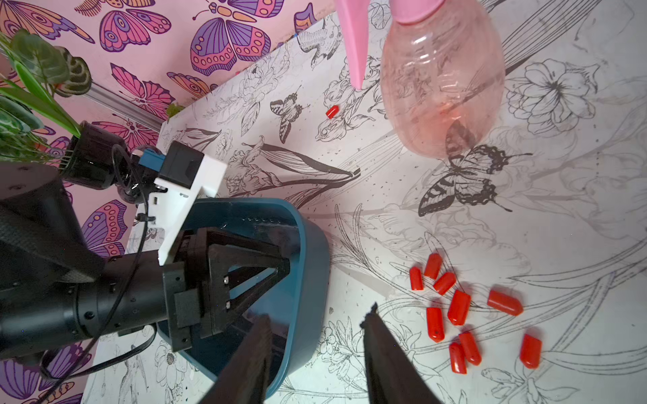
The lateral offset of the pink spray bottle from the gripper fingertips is 7.8 cm to the right.
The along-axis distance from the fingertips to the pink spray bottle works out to 10.0 cm.
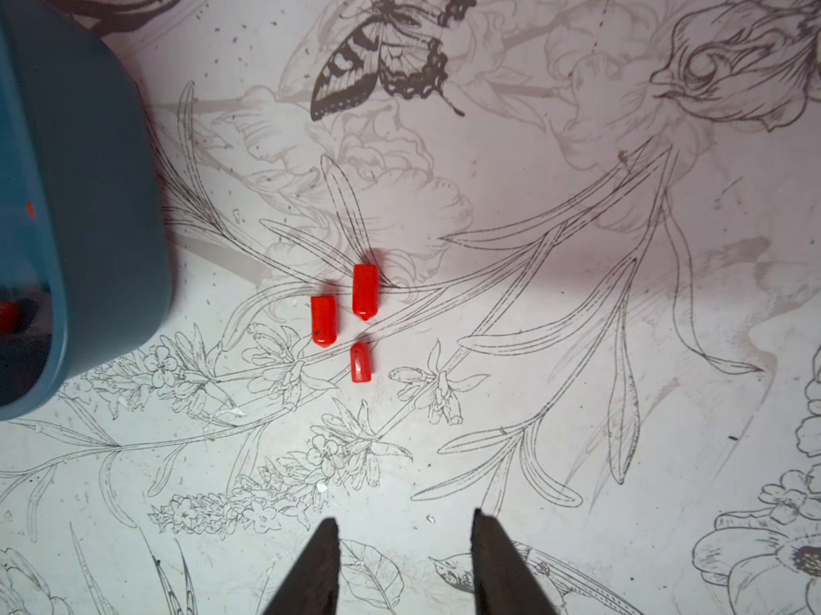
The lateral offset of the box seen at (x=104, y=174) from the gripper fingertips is 12.1 cm to the left.
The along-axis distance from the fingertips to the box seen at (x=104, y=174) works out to 9.3 cm.
